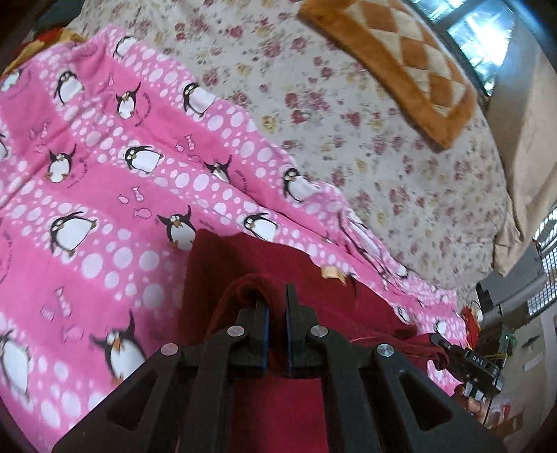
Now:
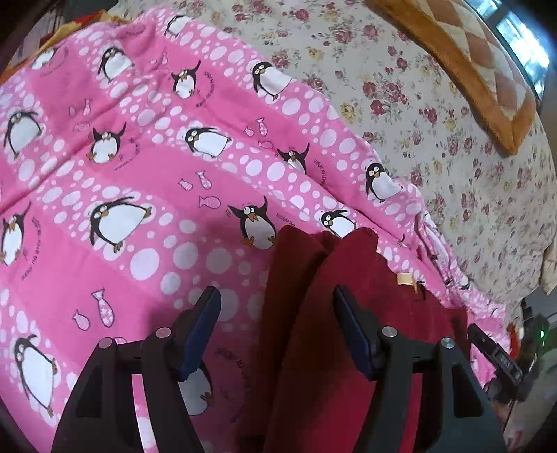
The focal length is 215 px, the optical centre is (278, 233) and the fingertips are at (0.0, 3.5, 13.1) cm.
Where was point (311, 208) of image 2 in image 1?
[233, 213]
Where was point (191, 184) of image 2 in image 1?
[127, 198]
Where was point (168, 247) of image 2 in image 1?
[109, 251]
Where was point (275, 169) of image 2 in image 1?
[200, 181]
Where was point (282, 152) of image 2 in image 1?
[208, 164]
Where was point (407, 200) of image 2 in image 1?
[327, 199]
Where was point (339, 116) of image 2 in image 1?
[258, 128]
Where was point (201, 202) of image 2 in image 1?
[135, 213]
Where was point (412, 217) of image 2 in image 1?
[334, 214]
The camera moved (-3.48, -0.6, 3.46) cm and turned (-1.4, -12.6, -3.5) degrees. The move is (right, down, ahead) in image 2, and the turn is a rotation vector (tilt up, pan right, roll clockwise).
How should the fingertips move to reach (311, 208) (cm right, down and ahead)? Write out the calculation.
Match in image 1: (233, 213)
Lens distortion: small
Without the rotation = (233, 213) rotated by (1.4, 12.6, 3.5) degrees = (282, 207)
Shift in x = 282 - 311 = -29 px
Pixels from centre = 282 - 278 = 4 px
Depth = (focal length * move right - pixels from centre * move ahead) / shift = (215 * (-3.48) - 4 * 3.46) / (-29) = (-748.2 - 13.84) / (-29) = -762.04 / (-29) = 26.3 cm
Right of the camera = (x - centre x) * depth / focal length = (311 - 278) * 26.3 / 215 = 4.0 cm
Down from the camera = (y - centre y) * depth / focal length = (208 - 233) * 26.3 / 215 = -3.1 cm
Offset = (right, down, depth) - fingertips = (4.0, -3.1, 26.3) - (0.0, 3.5, 13.1) = (4.0, -6.6, 13.2) cm
Would the fingertips close on that exact spot? no
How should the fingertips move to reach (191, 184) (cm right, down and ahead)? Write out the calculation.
Match in image 1: (127, 198)
Lens distortion: too large to triangulate
Depth by eye: about 17.8 cm
Right of the camera: about -7.9 cm
Down from the camera: about -4.4 cm
Offset = (right, down, depth) - fingertips = (-7.9, -4.4, 17.8) - (0.0, 3.5, 13.1) = (-7.9, -7.9, 4.7) cm
Would the fingertips close on that exact spot? no
